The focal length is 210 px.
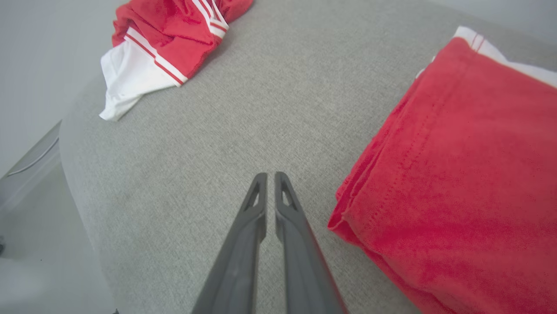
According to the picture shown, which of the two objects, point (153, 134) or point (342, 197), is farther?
point (153, 134)

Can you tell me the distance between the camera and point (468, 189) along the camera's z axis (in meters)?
0.106

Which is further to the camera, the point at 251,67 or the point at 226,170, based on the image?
the point at 251,67

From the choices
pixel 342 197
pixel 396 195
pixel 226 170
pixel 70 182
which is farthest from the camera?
pixel 70 182

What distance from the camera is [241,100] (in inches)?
8.80

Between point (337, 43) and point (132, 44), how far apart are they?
27.8 centimetres

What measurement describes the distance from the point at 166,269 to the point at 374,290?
16.8cm

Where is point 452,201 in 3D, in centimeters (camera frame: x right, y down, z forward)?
(8.9, 1.4, 10.7)

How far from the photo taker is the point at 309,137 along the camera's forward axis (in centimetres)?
18.8

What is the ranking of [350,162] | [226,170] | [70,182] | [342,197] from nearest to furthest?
1. [342,197]
2. [350,162]
3. [226,170]
4. [70,182]

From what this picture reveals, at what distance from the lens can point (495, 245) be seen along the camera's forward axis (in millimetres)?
99

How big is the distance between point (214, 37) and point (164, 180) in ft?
0.563

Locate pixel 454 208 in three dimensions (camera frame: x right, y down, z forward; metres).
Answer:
(0.090, 0.018, 0.106)

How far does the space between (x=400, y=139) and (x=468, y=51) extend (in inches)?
2.97

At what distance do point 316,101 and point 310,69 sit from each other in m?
0.043

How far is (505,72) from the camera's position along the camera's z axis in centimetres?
11.7

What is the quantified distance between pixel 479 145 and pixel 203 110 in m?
0.232

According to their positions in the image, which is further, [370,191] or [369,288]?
[369,288]

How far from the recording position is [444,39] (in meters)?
0.204

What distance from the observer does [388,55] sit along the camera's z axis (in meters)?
0.206

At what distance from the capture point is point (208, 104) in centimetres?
23.5

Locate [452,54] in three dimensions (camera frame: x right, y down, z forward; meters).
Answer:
(0.105, -0.072, 0.124)

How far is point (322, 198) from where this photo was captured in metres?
0.165
